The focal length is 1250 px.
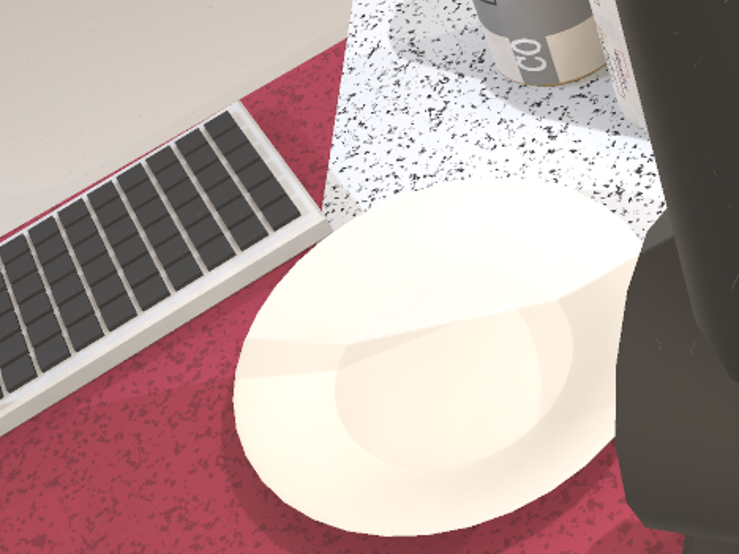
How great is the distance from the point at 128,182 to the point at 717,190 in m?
0.486

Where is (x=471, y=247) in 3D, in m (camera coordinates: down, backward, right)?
(-0.014, -0.580, 0.047)

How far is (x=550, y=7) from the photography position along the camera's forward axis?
23.88 inches

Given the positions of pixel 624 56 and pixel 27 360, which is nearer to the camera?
pixel 624 56

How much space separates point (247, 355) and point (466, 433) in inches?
4.34

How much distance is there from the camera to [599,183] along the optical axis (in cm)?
59.0

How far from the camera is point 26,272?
0.671 metres

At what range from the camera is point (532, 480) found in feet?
1.551

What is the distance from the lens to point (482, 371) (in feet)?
1.753

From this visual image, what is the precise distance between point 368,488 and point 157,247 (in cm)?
20.7

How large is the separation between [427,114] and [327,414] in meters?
0.197

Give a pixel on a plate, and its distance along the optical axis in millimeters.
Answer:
(439, 357), 548 millimeters

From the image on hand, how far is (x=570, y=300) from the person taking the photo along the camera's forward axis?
0.541 meters

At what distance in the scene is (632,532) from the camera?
1.529 feet

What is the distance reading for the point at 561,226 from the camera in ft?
1.832

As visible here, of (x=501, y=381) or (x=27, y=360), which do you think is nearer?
(x=501, y=381)

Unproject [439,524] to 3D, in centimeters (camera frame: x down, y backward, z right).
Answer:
(9.2, -47.0, 2.6)
